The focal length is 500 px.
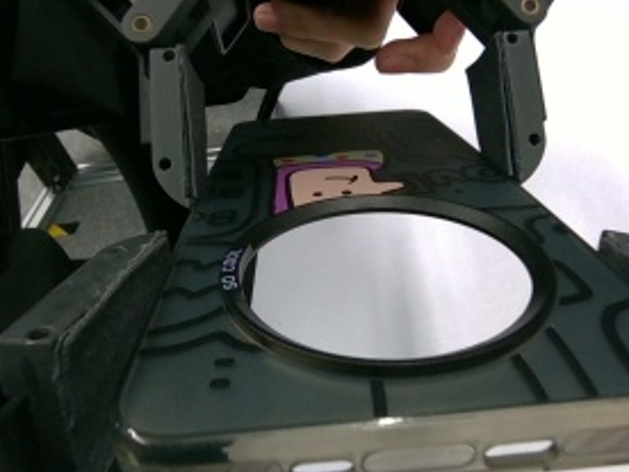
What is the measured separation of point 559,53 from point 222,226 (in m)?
0.36

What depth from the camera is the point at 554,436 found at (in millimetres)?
60

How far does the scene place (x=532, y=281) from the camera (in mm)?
80

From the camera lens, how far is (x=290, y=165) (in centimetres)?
13.3

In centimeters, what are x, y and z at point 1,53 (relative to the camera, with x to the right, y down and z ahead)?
(-19.6, -11.4, 31.4)

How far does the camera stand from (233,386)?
0.06m

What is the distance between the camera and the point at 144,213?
49.6 centimetres

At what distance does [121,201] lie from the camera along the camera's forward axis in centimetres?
132.0

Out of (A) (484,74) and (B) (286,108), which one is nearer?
(A) (484,74)

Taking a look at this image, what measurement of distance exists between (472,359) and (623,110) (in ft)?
1.04

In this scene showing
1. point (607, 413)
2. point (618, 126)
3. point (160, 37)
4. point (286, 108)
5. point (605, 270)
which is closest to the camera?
point (607, 413)

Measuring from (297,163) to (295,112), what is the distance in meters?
0.24

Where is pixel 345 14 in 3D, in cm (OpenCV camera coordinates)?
(1.2, -8.7, 19.3)

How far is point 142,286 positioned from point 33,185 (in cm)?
149.6

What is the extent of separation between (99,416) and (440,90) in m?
0.34

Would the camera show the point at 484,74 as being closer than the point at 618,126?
Yes

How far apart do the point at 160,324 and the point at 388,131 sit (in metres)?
0.11

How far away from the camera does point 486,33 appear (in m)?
0.14

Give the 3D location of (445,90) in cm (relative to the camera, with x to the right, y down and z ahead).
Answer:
(9.6, -10.7, 35.5)

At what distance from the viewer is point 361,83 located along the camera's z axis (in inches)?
15.00

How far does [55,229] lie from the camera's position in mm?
1271

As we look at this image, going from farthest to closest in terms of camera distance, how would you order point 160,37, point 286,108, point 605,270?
point 286,108 → point 160,37 → point 605,270

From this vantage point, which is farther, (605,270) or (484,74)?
(484,74)
